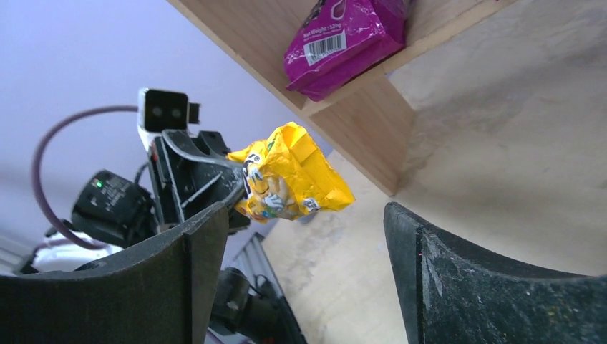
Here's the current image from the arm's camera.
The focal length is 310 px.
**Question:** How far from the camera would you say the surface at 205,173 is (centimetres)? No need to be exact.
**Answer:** 25 centimetres

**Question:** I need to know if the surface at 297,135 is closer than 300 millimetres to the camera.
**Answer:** yep

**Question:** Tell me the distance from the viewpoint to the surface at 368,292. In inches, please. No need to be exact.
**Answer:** 17 inches

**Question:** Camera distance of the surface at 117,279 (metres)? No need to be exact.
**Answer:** 0.06 metres

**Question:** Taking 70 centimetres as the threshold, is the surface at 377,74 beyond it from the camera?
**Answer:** nope

